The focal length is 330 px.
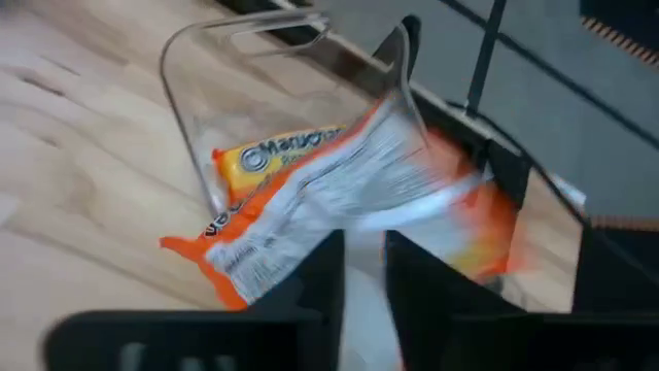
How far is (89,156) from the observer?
233 millimetres

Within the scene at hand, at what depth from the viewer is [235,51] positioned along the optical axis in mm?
288

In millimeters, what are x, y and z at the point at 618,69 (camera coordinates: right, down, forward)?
(1738, -728, 2043)

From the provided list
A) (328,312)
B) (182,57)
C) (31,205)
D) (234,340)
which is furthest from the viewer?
(182,57)

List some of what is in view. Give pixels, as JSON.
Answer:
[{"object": "orange packet", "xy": [273, 160]}]

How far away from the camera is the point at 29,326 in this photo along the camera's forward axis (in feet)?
0.66

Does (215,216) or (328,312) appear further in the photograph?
(215,216)

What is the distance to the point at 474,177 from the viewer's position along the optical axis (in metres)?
0.32

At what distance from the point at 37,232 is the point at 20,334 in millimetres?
61

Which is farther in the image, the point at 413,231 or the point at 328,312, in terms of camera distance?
the point at 413,231

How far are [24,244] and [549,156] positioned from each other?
191.5 centimetres

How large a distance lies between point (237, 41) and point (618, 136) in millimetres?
2323

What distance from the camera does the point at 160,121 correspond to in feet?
0.83

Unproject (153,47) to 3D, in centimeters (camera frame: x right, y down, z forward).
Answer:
(-14.4, -11.1, 26.5)

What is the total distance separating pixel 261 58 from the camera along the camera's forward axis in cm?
29.3

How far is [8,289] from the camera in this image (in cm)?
20.3

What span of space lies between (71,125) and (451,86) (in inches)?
60.63

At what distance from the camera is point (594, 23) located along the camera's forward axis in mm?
2070
